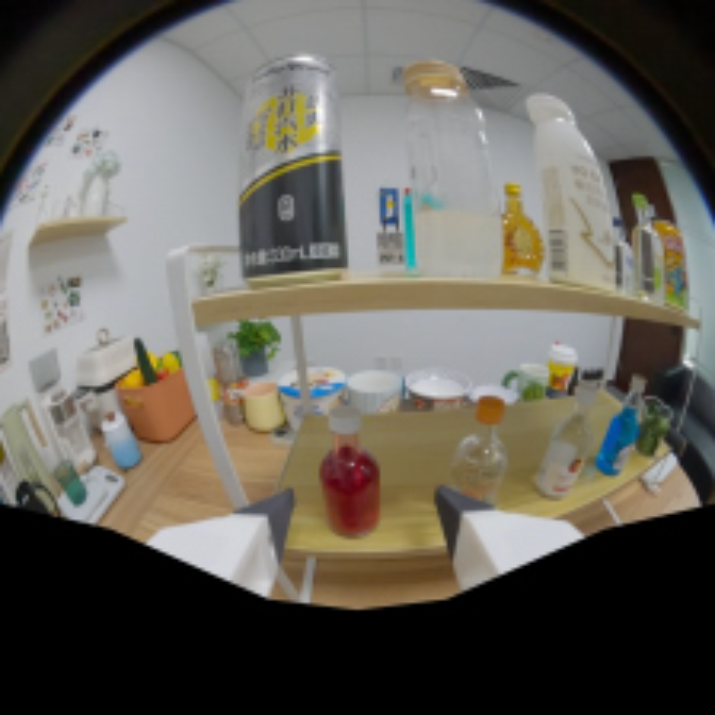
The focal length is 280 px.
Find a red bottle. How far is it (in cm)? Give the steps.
Location: (349, 474)
Endpoints: (320, 470), (378, 470)
Size in pixels = 378 - 320 = 58 px
True size ~ 3.4 cm
Distance = focal length * true size / size in pixels = 280 * 3.4 / 58 = 16.4 cm
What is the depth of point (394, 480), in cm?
22.6
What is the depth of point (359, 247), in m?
1.792
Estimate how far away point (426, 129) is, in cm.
9.8
